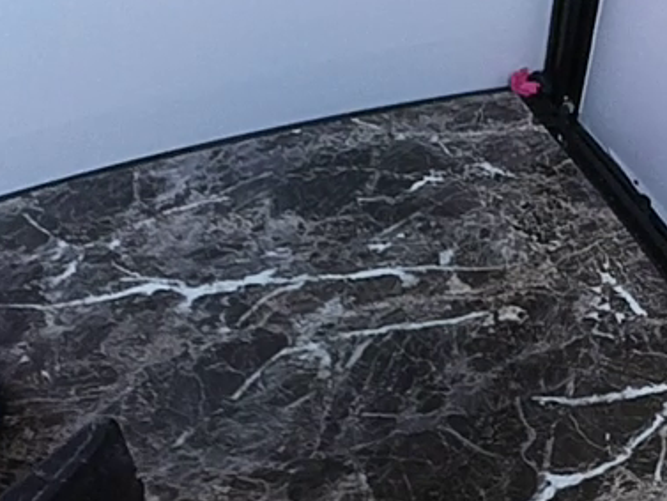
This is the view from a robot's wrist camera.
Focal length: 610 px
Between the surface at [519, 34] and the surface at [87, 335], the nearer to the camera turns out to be the surface at [87, 335].
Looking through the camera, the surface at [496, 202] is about 39.5 cm away.
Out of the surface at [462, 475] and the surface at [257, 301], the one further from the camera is the surface at [257, 301].
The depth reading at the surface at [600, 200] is 38.8 cm.
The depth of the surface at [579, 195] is 39.3 cm.
